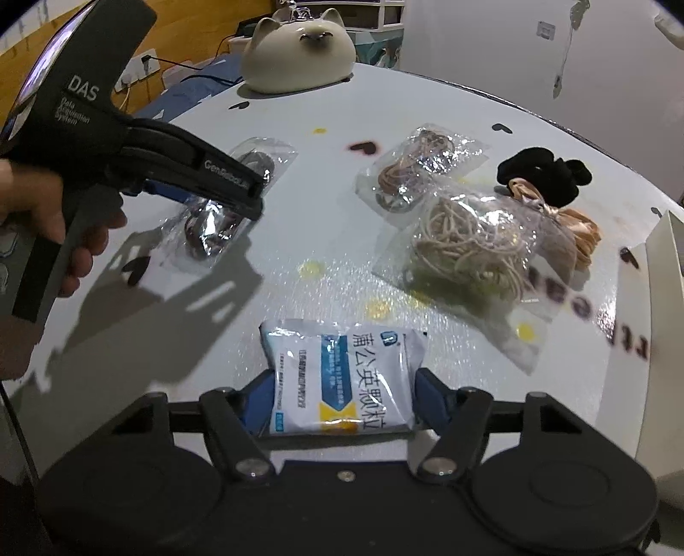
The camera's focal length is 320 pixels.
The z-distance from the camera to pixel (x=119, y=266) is 22.2 centimetres.
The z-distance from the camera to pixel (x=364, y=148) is 30.1 centimetres.
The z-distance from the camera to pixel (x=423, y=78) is 43.8 centimetres.
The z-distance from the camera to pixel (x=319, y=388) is 13.6 centimetres.
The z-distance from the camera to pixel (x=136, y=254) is 22.8 centimetres.
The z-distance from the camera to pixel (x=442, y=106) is 37.2 centimetres.
